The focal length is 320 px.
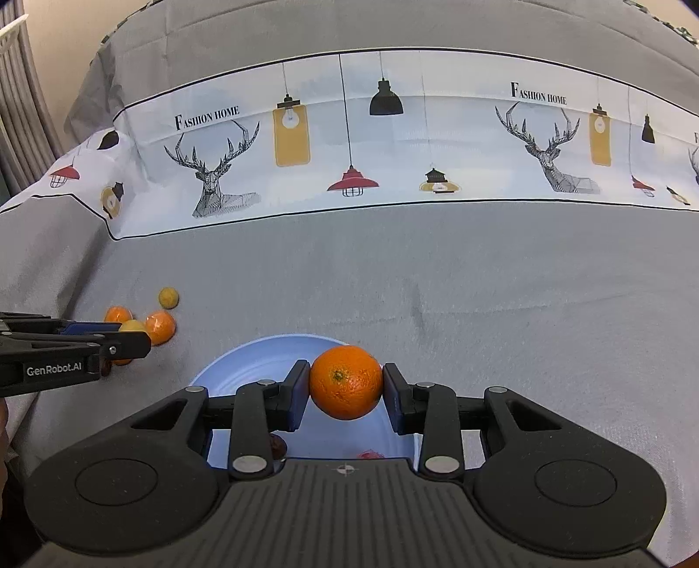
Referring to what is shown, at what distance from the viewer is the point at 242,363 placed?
0.283m

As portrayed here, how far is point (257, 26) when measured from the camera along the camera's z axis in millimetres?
418

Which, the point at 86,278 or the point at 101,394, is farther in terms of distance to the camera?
the point at 86,278

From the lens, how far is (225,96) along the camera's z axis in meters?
0.490

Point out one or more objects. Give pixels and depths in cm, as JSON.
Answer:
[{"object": "orange", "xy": [346, 382], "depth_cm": 12.6}]

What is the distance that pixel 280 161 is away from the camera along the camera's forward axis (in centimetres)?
53.5

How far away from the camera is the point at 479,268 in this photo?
1.168 feet

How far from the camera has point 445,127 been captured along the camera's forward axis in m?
0.503

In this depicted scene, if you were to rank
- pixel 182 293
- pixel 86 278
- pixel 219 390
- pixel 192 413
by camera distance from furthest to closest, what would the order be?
pixel 86 278
pixel 182 293
pixel 219 390
pixel 192 413

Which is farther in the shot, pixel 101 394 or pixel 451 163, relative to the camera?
pixel 451 163

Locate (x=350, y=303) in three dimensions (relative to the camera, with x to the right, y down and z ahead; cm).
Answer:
(0.6, 1.3, 34.1)

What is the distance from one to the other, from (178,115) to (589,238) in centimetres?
73.0

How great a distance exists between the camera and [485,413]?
0.085m

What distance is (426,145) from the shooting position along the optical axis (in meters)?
0.514

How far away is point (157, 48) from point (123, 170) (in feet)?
0.839

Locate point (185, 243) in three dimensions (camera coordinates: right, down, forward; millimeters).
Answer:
(-250, -75, 464)

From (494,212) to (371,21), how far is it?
386mm

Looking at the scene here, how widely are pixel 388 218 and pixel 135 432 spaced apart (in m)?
0.420
